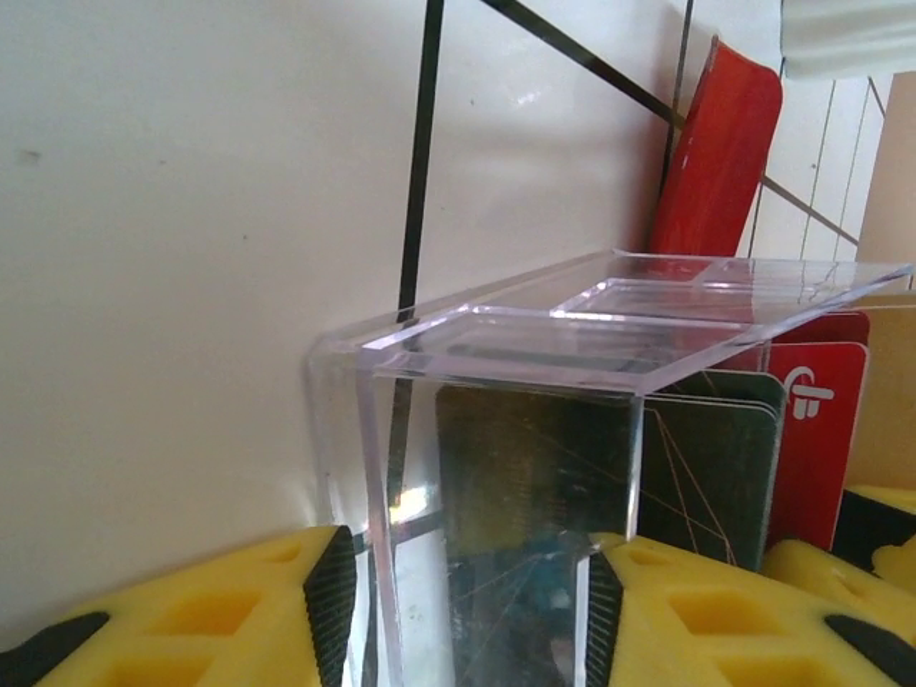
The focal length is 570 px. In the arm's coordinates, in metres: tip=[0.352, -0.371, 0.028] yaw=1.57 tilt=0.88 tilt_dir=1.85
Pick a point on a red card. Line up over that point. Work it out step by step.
Red card: pixel (822, 375)
Where the gripper would land: (394, 517)
Error right in the image: about 0.055 m
Error up in the image: about 0.026 m
Image right, in the arm's axes = (cos(yaw), sin(yaw)) = (cos(1.57), sin(1.57)) = (0.001, 1.000)
Image up, in the arm's axes = (-sin(yaw), cos(yaw)) = (-1.000, 0.001)
Move = error right * image right + error up * image up = 0.055 * (0.001, 1.000) + 0.026 * (-1.000, 0.001) = (-0.026, 0.055) m
Goal = tip + move = (0.352, -0.371) + (-0.026, 0.055) = (0.326, -0.316) m
Length of the move = sqrt((-0.026)^2 + 0.055^2) = 0.061 m
Lined up already (within 0.02 m)? 0.061 >= 0.02, so no
